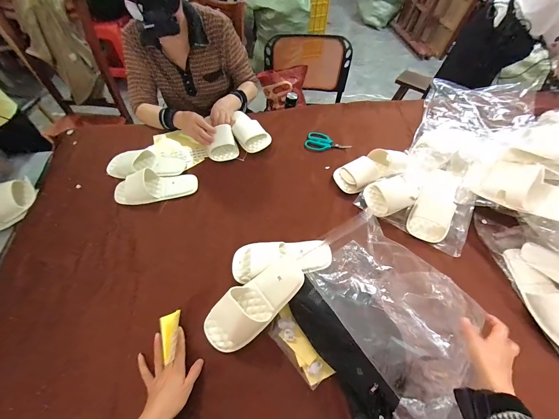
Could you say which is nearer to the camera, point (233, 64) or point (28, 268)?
point (28, 268)

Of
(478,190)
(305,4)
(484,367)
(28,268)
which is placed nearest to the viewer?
(484,367)

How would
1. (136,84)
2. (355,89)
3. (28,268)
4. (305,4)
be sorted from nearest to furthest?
(28,268) → (136,84) → (305,4) → (355,89)

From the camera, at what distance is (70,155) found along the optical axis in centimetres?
81.1

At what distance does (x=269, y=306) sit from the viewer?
0.52 m

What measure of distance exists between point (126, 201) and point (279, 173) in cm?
44.9

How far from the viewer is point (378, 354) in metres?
0.45

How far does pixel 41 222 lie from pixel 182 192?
453mm

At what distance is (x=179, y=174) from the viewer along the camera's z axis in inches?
29.06

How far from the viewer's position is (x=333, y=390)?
474mm

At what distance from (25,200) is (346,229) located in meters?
0.83

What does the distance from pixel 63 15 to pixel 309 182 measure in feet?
4.24

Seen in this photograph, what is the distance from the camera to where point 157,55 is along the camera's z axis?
855 millimetres

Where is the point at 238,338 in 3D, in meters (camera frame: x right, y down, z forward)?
(-0.084, 0.261, 0.505)

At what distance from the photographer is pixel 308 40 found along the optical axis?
6.057ft

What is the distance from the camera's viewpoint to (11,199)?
2.140 feet

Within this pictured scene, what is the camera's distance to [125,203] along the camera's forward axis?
2.286 feet

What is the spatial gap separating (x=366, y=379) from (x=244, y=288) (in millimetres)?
290

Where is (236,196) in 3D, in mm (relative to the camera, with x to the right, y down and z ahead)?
(-132, -41, 759)

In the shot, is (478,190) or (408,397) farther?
(478,190)

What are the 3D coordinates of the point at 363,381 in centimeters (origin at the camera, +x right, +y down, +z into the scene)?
(15.8, 32.2, 46.6)

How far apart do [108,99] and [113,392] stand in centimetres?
145.4

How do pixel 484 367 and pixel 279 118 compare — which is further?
pixel 279 118
